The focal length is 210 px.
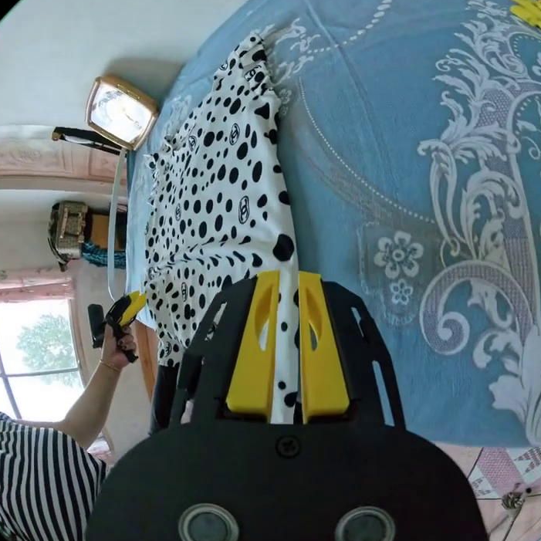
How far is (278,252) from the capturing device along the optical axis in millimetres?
267

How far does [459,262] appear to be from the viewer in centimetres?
13.7

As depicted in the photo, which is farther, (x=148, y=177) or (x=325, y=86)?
(x=148, y=177)

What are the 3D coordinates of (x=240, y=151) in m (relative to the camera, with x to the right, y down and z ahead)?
(-0.055, -0.204, 0.340)

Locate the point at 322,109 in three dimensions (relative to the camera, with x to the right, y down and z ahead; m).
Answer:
(0.064, -0.215, 0.237)

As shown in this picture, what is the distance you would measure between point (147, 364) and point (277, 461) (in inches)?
164.54

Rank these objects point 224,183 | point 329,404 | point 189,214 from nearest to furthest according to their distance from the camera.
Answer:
1. point 329,404
2. point 224,183
3. point 189,214

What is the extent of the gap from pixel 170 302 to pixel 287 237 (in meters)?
0.401

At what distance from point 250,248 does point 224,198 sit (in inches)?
5.22

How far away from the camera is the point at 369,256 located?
19.9cm

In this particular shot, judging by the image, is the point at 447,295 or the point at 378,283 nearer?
the point at 447,295

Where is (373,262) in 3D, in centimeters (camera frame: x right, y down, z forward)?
(10.0, -0.9, 19.5)

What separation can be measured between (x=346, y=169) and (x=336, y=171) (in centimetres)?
1.3

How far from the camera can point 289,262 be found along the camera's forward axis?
254mm

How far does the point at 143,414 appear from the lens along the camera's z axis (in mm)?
3033

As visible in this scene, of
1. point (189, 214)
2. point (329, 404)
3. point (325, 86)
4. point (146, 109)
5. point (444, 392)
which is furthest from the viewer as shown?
point (146, 109)

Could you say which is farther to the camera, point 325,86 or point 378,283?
point 325,86

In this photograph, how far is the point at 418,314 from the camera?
160 mm

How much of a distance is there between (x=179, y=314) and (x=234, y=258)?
24.5 centimetres

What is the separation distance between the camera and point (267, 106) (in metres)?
0.290

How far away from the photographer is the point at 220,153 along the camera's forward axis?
1.289 feet

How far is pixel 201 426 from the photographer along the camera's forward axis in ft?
0.156

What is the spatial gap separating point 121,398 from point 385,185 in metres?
4.421
